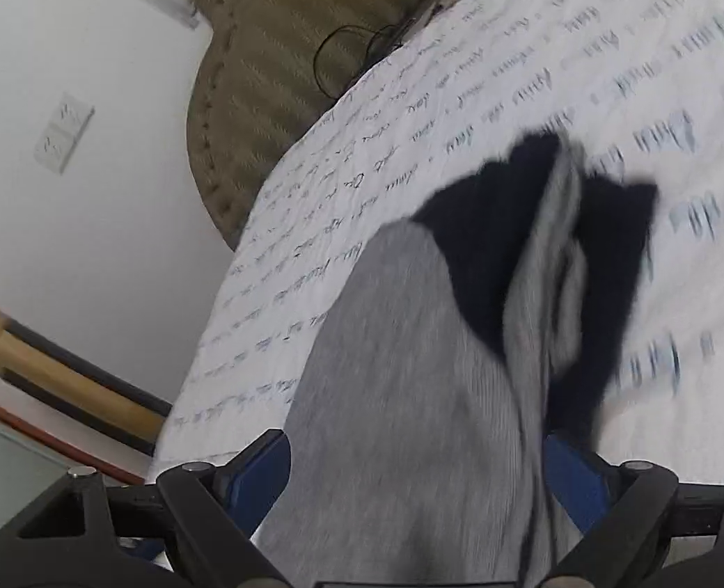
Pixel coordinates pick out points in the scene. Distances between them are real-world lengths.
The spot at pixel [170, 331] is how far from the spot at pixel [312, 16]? 81.4 cm
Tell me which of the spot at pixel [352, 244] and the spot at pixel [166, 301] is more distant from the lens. The spot at pixel [166, 301]
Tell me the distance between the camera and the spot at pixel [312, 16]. 107.0 cm
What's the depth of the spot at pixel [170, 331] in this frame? 121.4 cm
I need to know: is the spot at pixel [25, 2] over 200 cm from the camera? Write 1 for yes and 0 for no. 0
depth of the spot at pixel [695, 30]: 25.2 cm
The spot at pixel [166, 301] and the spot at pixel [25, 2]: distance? 85.2 cm
